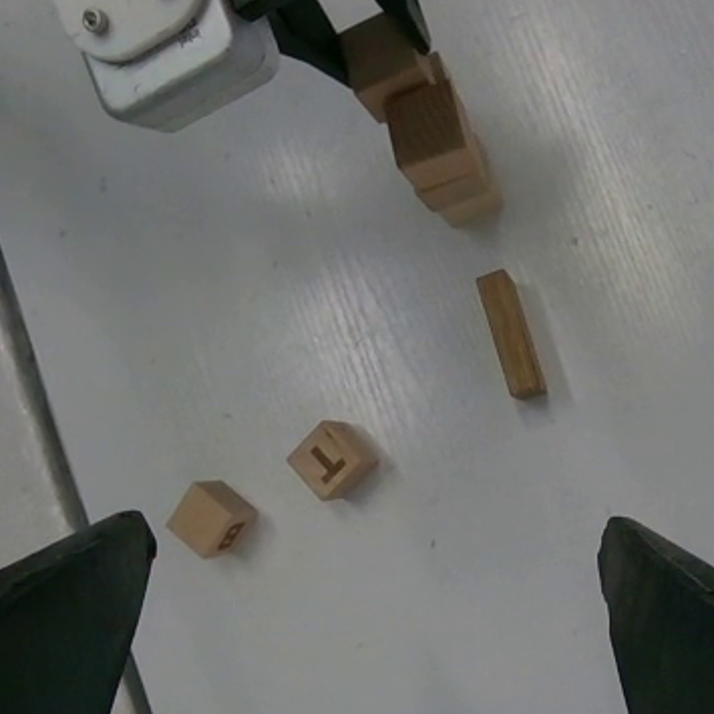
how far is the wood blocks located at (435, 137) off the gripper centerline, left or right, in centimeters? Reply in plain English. My estimate is 1.8 centimetres right.
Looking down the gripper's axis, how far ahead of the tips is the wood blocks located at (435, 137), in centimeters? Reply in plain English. I'd say 21.8 centimetres.
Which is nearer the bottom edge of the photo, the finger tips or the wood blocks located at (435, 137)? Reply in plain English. The finger tips are nearer the bottom of the photo than the wood blocks located at (435, 137).
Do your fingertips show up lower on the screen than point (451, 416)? Yes.
